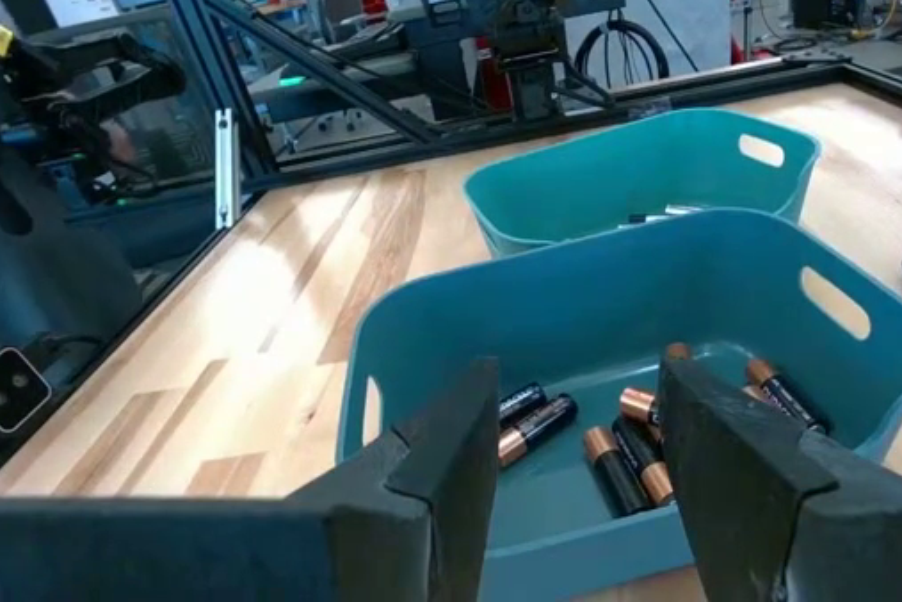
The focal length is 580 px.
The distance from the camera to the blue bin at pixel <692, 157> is 17.1 inches.
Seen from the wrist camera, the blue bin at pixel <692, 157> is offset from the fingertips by 4.7 inches right.
